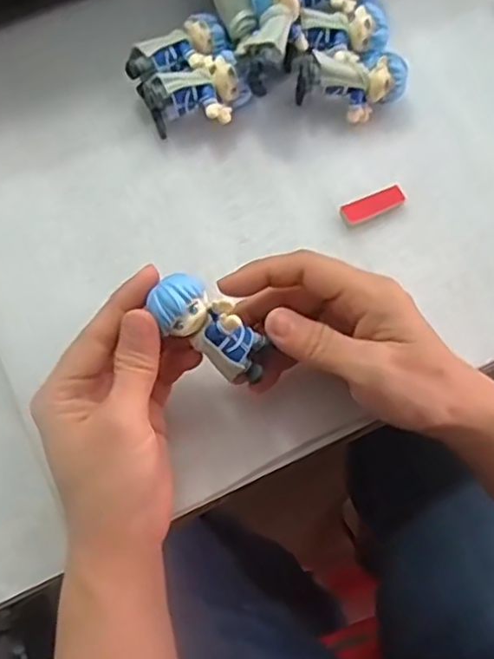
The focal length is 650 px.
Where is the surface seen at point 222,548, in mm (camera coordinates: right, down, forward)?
(-22, 193, 559)

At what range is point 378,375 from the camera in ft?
0.936

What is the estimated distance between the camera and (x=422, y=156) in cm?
40.2

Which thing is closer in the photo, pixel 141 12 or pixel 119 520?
pixel 119 520

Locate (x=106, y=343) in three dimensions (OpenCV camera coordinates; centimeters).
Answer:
(-6.3, 0.7, 28.9)

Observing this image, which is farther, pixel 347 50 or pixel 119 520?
pixel 347 50

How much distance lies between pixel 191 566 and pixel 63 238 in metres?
0.279

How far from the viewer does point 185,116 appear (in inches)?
15.76

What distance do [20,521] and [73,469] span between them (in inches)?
2.92

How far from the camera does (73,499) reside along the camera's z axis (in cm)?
27.1

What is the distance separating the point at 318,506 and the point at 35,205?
584mm

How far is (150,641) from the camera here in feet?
0.926

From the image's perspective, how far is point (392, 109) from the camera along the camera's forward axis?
412 millimetres

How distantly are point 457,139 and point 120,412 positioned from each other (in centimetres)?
26.8

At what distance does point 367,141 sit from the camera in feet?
1.331

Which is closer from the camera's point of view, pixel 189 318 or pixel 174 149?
pixel 189 318

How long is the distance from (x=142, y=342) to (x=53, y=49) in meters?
0.236

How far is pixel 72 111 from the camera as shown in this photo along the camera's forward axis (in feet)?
1.327

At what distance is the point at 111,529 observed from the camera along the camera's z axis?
0.266m

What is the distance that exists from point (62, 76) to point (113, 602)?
310 millimetres

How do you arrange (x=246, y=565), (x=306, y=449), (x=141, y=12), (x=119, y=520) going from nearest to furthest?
(x=119, y=520), (x=306, y=449), (x=141, y=12), (x=246, y=565)

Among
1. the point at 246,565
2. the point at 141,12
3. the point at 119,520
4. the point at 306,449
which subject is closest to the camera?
the point at 119,520

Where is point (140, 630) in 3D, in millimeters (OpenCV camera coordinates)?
(-48, 135, 279)
